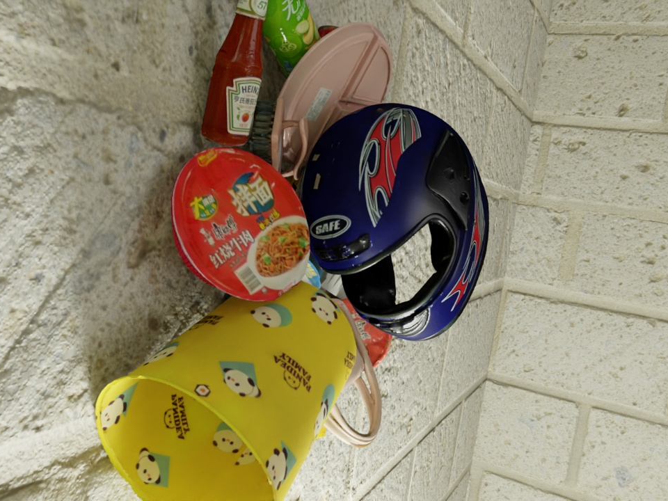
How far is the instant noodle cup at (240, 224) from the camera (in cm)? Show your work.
Endpoints: (240, 149), (241, 299)
Real span ≈ 18.0 cm
Span in the image = √((241 - 240)² + (299 - 149)²) = 150 px
Focal length ≈ 640 px
Depth = focal length × real span / span in the image = 640 × 18.0 / 150 = 76.8 cm
